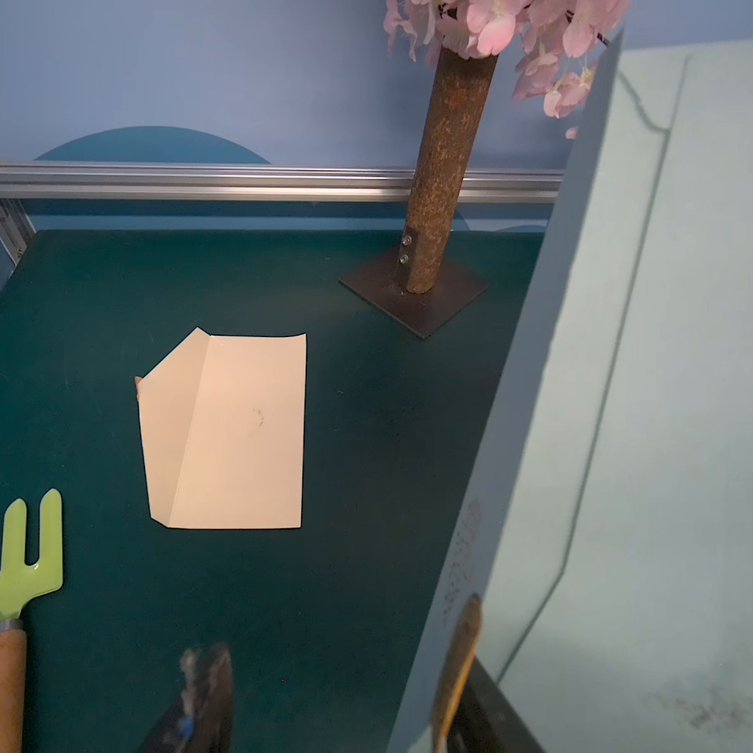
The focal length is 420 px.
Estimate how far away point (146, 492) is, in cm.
36.3
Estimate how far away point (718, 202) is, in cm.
10.4
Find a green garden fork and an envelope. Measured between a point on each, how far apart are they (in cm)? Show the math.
Green garden fork: at (0, 594), depth ≈ 31.0 cm
Envelope: at (221, 396), depth ≈ 42.1 cm
Gap across the image ≈ 19.2 cm
Depth gap = 42.1 - 31.0 = 11.1 cm
Distance = sqrt(gap across the image^2 + depth gap^2) = sqrt(19.2^2 + 11.1^2) = 22.2 cm
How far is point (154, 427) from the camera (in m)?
0.37
